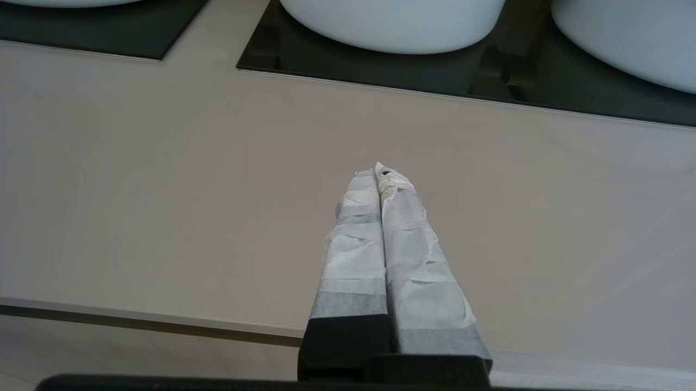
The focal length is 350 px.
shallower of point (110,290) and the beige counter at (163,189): point (110,290)
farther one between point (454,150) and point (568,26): point (568,26)
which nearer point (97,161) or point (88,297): point (88,297)
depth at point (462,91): 38.0 cm
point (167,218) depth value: 26.3 cm
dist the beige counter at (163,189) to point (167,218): 2.9 cm
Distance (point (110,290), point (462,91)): 36.4 cm
